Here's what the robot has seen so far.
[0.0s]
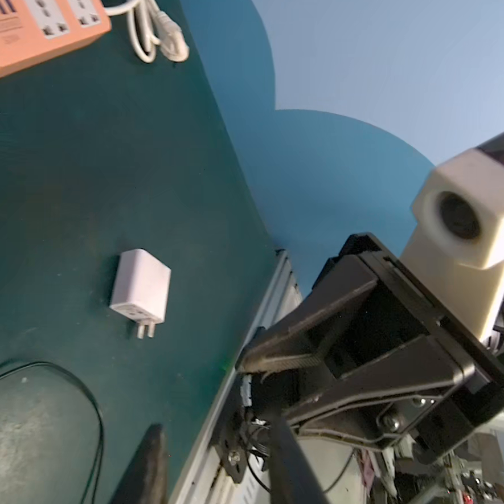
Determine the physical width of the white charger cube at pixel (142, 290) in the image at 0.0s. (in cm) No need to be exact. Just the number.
5

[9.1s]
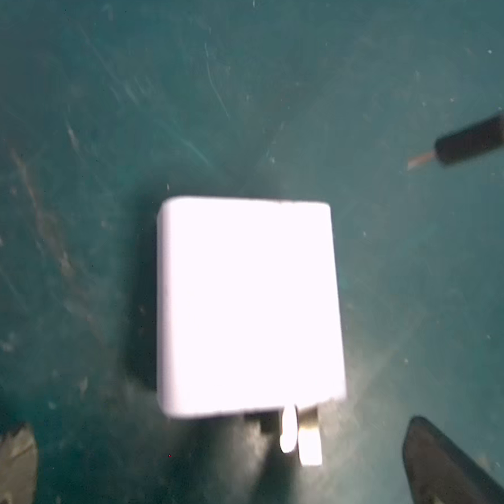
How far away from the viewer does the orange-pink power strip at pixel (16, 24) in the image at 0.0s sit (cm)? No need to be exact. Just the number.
27

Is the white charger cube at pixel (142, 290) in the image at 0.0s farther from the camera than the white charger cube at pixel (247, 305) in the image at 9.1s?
Yes.

